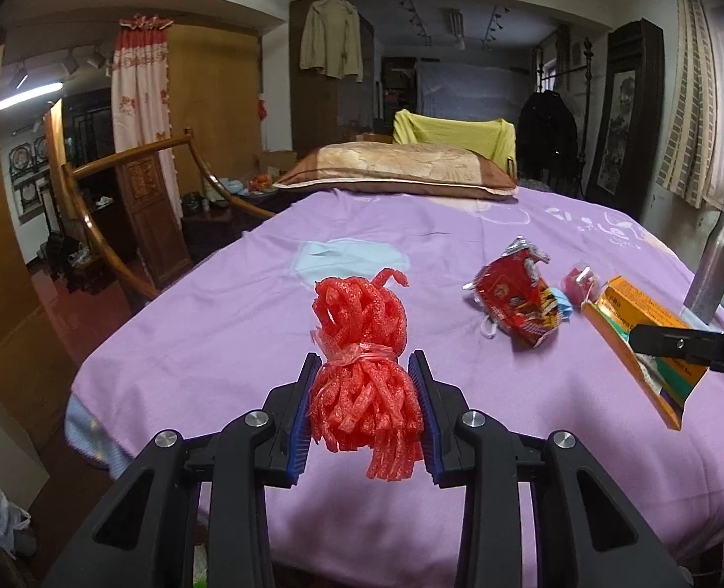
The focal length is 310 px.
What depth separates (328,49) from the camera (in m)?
1.800

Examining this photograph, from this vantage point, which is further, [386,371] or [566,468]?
[386,371]

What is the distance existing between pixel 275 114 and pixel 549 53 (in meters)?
3.642

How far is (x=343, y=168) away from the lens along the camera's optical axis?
683mm

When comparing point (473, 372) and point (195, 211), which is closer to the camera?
point (473, 372)

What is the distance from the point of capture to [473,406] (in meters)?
0.216

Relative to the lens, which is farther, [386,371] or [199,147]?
[199,147]

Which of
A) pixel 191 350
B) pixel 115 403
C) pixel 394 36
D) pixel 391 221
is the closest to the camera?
pixel 115 403

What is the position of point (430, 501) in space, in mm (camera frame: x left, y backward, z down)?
(-40, -148, 123)

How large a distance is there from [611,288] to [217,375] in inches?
12.27

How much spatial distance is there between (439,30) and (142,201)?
4.453 meters

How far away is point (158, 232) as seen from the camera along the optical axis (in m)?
0.842

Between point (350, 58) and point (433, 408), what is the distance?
2.534 metres

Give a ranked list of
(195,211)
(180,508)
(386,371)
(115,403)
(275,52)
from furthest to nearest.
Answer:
1. (275,52)
2. (195,211)
3. (115,403)
4. (386,371)
5. (180,508)

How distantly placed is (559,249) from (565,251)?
0.038ft

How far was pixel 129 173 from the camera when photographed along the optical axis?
694mm

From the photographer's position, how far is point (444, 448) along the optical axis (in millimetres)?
71

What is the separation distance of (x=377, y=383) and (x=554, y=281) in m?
0.390

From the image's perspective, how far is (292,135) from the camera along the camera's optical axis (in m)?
2.350

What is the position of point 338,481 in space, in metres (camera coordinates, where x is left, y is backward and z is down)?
(0.014, -0.162, 0.114)

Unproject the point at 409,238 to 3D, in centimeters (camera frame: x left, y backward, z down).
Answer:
(-7.6, -47.9, -8.8)

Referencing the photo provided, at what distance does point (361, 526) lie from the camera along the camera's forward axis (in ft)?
0.448

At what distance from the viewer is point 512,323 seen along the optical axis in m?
0.276
